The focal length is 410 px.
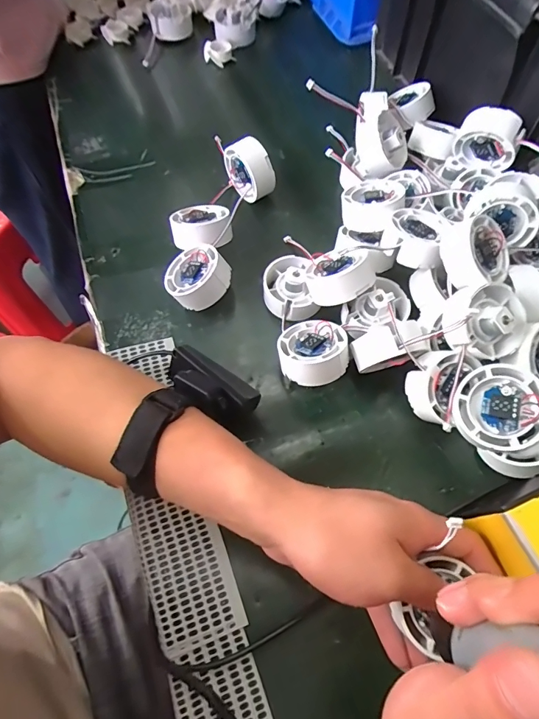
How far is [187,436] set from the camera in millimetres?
243

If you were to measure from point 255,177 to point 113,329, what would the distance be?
0.194 metres

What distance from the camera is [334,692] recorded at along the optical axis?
25.5 cm

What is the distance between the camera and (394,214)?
33.7cm

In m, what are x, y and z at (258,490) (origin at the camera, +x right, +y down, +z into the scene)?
(-0.006, 0.072, 0.224)

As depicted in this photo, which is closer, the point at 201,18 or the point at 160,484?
the point at 160,484

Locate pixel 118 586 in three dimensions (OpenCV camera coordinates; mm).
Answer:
(-160, 240, 434)

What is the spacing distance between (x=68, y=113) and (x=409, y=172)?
16.77 inches

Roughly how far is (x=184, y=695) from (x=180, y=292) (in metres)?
0.282

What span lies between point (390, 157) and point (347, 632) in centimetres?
40.2

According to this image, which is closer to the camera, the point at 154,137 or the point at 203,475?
the point at 203,475

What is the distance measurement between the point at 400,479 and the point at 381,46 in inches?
20.46

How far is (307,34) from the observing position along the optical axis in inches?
21.67

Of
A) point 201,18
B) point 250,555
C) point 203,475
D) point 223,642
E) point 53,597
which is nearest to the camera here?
point 203,475

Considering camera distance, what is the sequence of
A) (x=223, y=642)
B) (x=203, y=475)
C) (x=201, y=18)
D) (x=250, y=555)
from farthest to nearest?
(x=201, y=18) > (x=250, y=555) > (x=223, y=642) > (x=203, y=475)

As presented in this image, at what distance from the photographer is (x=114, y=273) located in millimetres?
389

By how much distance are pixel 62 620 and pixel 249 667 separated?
0.840 ft

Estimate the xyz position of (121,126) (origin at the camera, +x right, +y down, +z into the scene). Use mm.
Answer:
(-193, -305, 537)

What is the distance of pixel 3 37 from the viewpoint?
47.9cm

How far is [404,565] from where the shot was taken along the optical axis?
20.9 centimetres

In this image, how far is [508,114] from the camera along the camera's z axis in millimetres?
345

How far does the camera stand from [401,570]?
0.207 metres
